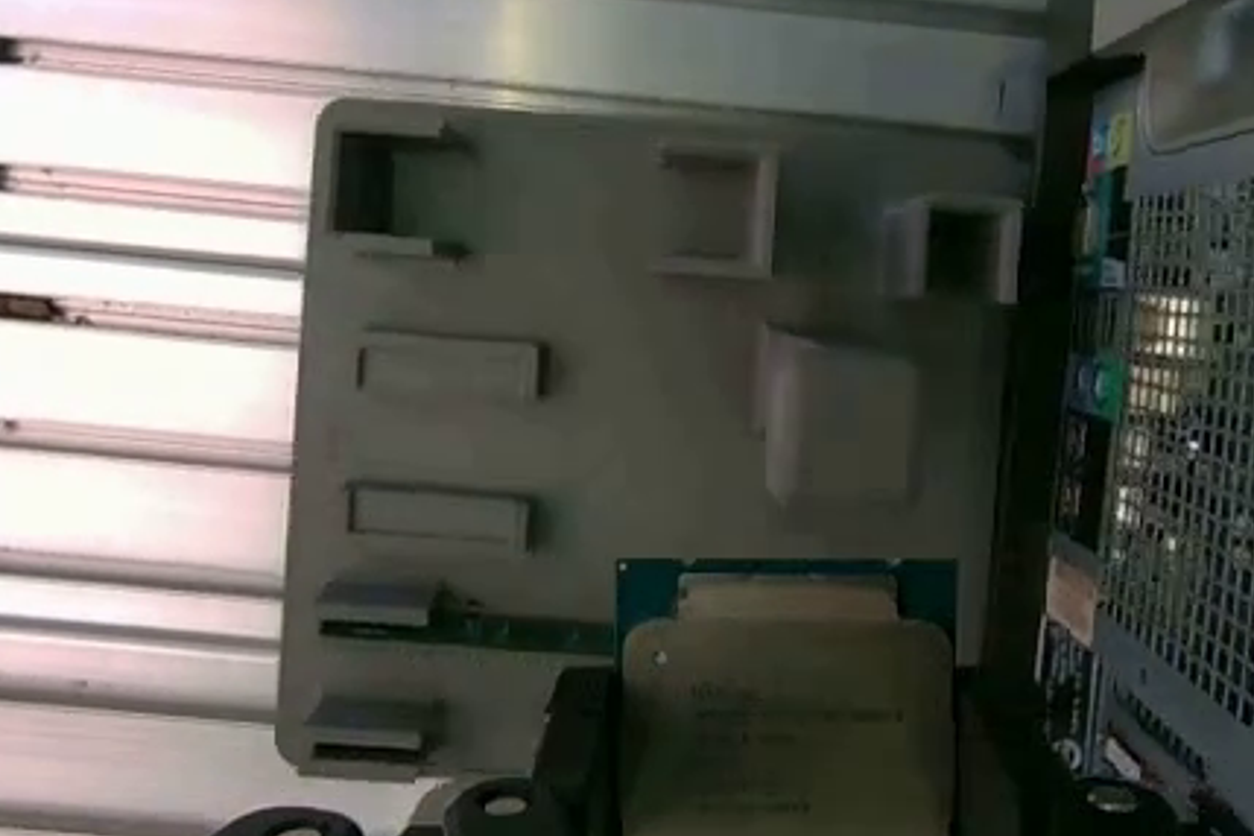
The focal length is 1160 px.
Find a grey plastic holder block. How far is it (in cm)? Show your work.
Pixel: (553, 387)
Edges: (295, 429), (992, 474)
Apparent size = sqrt((992 - 295)^2 + (474 - 429)^2) = 698 px
Real size: about 21.5 cm
Distance from the camera = focal length * real size / apparent size = 1160 * 21.5 / 698 = 35.7 cm
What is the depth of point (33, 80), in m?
0.36
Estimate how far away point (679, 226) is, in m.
0.36
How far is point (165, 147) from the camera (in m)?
0.36
